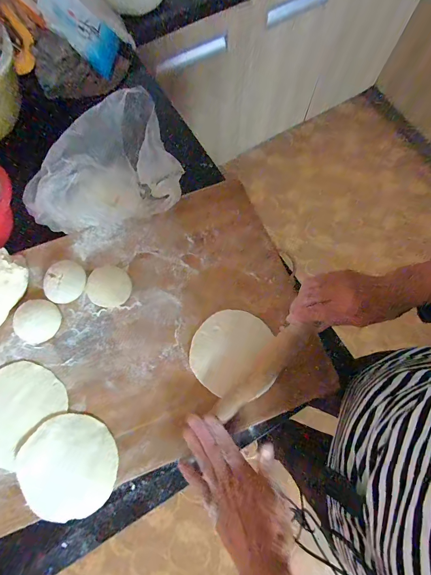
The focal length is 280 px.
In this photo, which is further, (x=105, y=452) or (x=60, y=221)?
(x=60, y=221)

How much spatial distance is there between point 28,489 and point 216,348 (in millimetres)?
320

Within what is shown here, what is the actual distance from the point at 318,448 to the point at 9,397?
448 mm

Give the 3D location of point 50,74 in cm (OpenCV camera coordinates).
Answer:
(-34.1, -44.0, 58.8)

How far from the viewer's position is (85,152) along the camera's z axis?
1.335 feet

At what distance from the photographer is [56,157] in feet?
1.390

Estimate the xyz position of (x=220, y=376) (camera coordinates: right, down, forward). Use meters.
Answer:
(0.007, 0.132, 0.423)

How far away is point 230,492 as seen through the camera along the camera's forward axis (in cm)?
33.9

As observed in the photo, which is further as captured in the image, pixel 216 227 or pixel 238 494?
pixel 216 227

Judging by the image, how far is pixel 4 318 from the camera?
447 millimetres

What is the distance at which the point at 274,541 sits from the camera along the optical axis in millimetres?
305

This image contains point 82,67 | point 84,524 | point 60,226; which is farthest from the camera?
point 82,67

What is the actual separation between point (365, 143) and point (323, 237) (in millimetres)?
134

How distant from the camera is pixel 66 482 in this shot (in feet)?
1.272

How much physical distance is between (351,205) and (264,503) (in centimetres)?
40.1

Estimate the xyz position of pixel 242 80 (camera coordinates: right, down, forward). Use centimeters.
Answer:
(9.1, -70.9, 97.3)

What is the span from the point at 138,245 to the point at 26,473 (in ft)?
1.202

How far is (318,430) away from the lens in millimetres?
390

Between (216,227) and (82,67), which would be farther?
(82,67)

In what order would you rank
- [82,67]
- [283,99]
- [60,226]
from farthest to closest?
[283,99], [82,67], [60,226]

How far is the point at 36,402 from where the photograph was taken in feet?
1.374

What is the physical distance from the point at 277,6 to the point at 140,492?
1.171 m

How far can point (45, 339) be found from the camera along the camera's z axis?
44.5cm
